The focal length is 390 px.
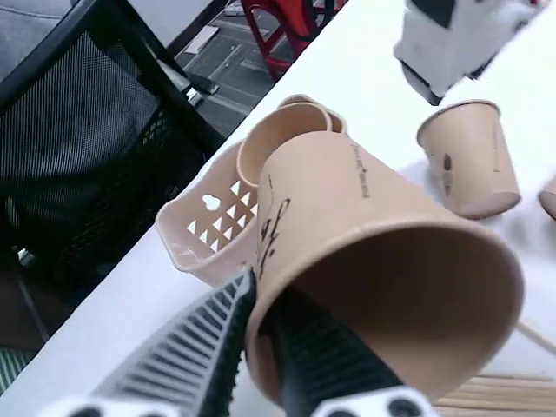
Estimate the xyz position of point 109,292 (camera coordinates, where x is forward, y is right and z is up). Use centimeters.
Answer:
(49.9, -21.5, -10.5)

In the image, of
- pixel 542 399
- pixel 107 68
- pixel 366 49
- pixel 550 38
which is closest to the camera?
pixel 542 399

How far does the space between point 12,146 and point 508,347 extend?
726 millimetres

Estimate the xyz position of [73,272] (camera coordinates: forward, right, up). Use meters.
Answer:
(0.855, -0.446, -0.137)

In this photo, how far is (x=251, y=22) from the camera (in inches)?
62.08

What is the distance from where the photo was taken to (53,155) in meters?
0.69

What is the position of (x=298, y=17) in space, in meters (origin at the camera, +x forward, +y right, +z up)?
(1.425, 0.070, 0.692)

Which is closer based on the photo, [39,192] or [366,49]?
[366,49]

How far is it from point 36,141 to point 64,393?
1.369 ft

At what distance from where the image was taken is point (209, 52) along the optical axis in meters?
2.09

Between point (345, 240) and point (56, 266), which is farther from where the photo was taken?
point (56, 266)

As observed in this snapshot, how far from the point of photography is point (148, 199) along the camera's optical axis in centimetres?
87.2

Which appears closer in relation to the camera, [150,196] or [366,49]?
[366,49]

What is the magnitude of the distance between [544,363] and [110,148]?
72.8 cm

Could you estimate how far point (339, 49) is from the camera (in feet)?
1.78

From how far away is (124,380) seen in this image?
0.08 m

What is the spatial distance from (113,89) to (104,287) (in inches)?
15.20

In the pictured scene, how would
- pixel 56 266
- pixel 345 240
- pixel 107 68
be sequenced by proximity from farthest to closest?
pixel 56 266
pixel 107 68
pixel 345 240

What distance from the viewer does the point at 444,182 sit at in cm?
33.8

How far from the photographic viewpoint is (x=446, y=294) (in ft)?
0.46

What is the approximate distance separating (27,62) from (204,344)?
0.61 meters

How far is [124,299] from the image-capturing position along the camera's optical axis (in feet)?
1.58

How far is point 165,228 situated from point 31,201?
0.56 meters
